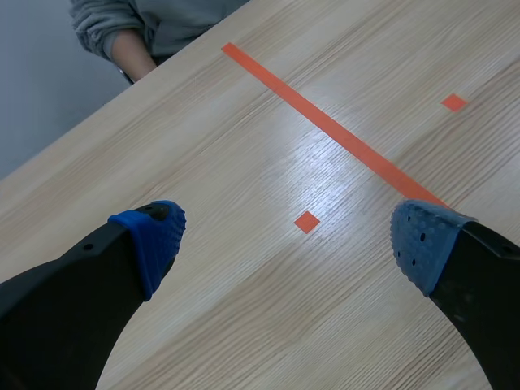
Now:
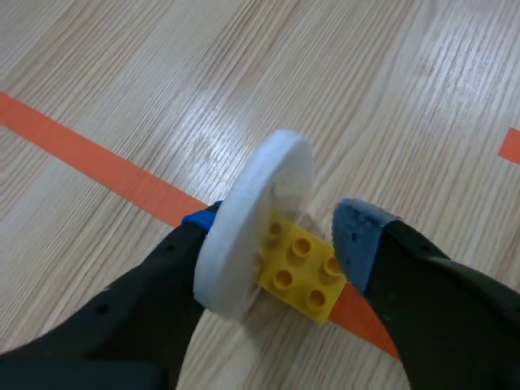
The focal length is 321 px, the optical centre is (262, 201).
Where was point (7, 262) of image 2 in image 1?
[181, 96]
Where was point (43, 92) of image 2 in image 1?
[211, 33]
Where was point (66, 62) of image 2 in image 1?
[224, 21]
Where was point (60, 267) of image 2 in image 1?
[203, 100]
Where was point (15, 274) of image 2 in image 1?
[184, 100]
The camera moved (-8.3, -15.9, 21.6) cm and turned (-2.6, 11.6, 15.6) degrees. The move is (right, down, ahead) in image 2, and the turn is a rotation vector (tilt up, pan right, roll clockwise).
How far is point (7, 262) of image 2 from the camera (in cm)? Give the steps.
Same point in image 1: (181, 96)
Lens distortion: small
Corrected for the turn = (181, 96) rotated by (2.6, -11.6, -15.6) degrees = (75, 108)
Parallax in y = 108 - 262 = -154 px
Pixels from centre = 108 - 201 = -93 px
Depth = (focal length * move down - pixels from centre * move ahead) / parallax = (321 * (-15.9) - (-93) * 21.6) / (-154) = (-5103.9 - (-2008.8)) / (-154) = -3095.1 / (-154) = 20.1 cm
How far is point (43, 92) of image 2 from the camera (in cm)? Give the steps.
Same point in image 1: (211, 33)
Lens distortion: small
Corrected for the turn = (211, 33) rotated by (2.6, -11.6, -15.6) degrees = (89, 33)
Parallax in y = 33 - 92 = -59 px
Pixels from centre = 33 - 201 = -168 px
Depth = (focal length * move down - pixels from centre * move ahead) / parallax = (321 * (-15.9) - (-168) * 21.6) / (-59) = (-5103.9 - (-3628.8)) / (-59) = -1475.1 / (-59) = 25.0 cm
